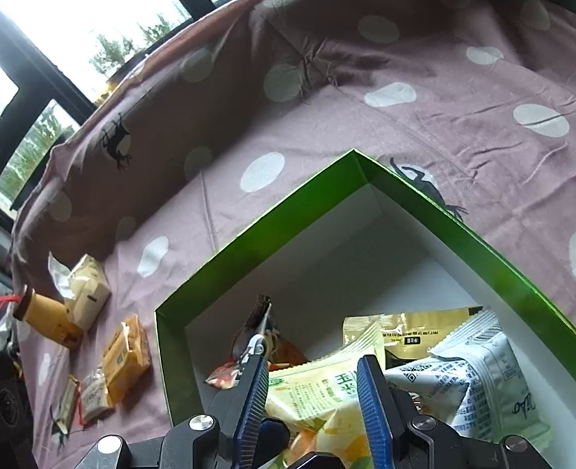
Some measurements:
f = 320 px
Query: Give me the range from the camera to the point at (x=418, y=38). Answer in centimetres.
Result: 42.2 centimetres
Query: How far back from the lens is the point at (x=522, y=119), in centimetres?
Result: 25.6 centimetres
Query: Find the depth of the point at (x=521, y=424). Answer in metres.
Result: 0.090 metres
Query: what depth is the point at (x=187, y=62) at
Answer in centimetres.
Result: 49.7 centimetres
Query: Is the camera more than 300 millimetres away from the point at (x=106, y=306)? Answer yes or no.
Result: yes
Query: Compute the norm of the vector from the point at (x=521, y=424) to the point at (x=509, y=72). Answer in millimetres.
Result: 426 millimetres
